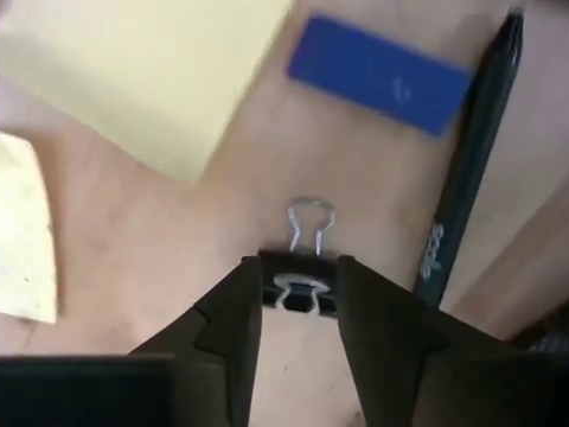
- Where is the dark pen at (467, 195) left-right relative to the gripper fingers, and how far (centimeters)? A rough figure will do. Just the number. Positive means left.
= -5
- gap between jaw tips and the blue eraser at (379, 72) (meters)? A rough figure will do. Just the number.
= 0.06
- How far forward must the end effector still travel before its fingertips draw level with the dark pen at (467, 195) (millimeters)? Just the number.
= 19
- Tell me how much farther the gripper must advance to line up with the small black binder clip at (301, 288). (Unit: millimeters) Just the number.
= 21
